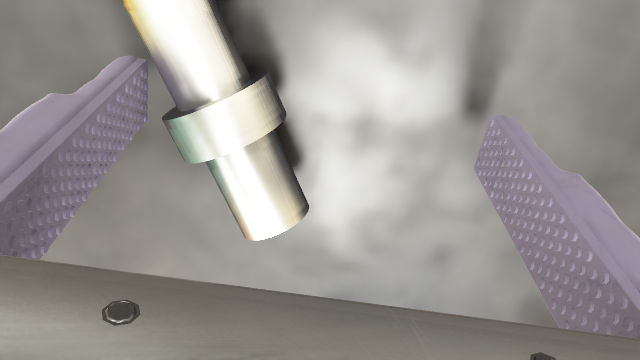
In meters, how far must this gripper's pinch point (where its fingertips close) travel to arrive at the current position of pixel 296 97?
0.03

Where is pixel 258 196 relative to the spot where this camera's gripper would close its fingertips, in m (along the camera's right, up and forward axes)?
(-0.023, -0.031, -0.001)

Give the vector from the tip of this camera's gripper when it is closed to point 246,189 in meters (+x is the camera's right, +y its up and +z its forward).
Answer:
(-0.027, -0.028, -0.002)

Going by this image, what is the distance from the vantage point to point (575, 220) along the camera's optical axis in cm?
14.0

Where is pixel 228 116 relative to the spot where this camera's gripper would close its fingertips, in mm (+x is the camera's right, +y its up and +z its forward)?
(-31, -2, -19)

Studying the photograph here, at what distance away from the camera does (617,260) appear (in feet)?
0.41

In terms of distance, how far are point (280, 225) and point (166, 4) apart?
0.294 feet

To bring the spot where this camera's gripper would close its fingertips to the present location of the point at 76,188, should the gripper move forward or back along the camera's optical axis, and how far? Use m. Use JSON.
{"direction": "back", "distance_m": 0.062}

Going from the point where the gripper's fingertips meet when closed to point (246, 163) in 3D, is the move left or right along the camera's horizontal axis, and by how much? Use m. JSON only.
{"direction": "left", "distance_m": 0.027}

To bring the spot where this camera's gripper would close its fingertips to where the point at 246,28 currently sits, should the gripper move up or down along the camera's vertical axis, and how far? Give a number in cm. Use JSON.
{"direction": "up", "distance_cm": 3.6}

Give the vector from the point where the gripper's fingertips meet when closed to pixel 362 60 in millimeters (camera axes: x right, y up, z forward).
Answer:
(18, 25, 15)

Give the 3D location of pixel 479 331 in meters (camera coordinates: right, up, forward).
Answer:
(0.023, -0.022, 0.079)

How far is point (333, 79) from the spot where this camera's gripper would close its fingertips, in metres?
0.03

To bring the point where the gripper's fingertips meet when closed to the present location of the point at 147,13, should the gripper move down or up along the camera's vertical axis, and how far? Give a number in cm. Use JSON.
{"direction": "up", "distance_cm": 3.2}

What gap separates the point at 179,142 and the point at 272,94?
0.04 m

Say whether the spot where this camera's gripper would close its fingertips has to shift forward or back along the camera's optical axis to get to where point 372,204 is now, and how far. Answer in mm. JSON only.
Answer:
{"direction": "forward", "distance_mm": 47}

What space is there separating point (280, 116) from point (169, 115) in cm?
4.2

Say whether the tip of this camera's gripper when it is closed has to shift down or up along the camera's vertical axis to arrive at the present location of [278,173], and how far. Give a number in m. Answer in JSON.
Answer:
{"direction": "down", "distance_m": 0.022}

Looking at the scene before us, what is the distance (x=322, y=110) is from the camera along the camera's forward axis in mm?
232

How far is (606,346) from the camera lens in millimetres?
81
